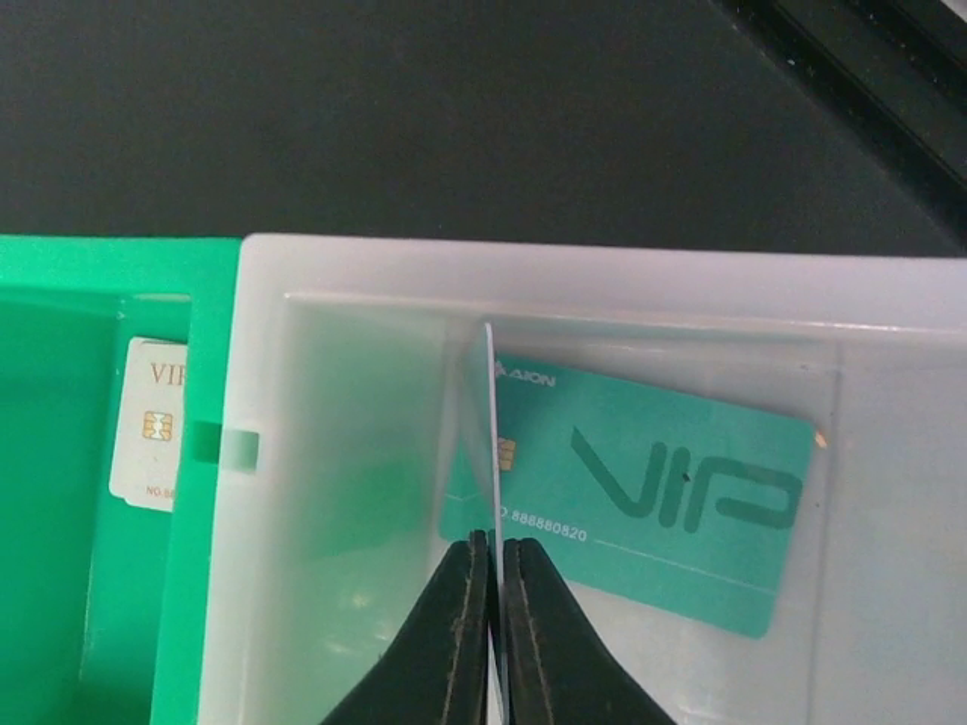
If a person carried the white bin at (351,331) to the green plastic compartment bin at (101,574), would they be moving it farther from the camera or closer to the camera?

farther

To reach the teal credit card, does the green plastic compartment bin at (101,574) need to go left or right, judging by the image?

right

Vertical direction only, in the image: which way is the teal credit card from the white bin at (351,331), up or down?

down

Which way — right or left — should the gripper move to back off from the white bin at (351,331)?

right

